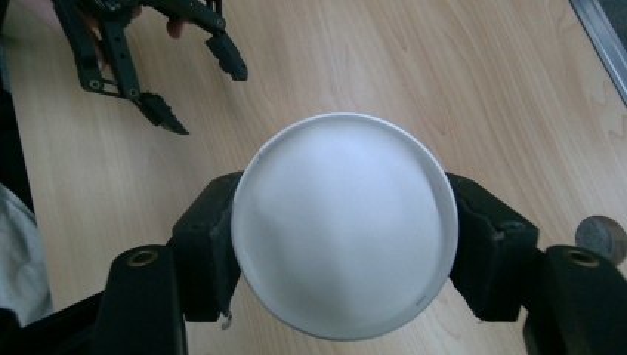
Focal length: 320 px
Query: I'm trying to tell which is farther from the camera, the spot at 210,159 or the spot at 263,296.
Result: The spot at 210,159.
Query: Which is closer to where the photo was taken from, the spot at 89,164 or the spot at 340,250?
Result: The spot at 340,250.
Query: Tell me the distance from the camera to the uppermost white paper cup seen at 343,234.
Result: Approximately 7.9 centimeters.
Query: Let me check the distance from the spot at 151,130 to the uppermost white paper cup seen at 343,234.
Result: Approximately 30.9 centimeters.
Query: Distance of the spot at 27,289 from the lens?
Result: Approximately 29.9 centimeters.
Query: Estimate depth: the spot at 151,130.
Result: Approximately 32.8 centimeters.
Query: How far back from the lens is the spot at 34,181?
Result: Approximately 32.1 centimeters.
